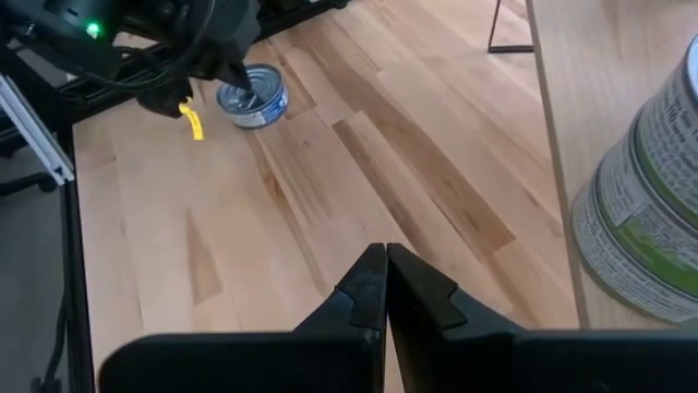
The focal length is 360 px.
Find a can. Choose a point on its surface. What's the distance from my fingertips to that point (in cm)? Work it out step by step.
Where the fingertips would meet: pixel (390, 258), depth ≈ 10.9 cm
Can: pixel (255, 108), depth ≈ 44.1 cm
Ahead = object depth - fingertip depth = 44.1 - 10.9 = 33.2 cm
Right of the fingertips ≈ -13.5 cm
Down from the fingertips ≈ -13.0 cm
Total distance = √(ahead² + right² + down²) = √(33.2² + (-13.5)² + (-13.0)²) = 38.1 cm
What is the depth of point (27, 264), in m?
1.441
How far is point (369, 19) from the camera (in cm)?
53.5
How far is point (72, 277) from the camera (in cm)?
37.7
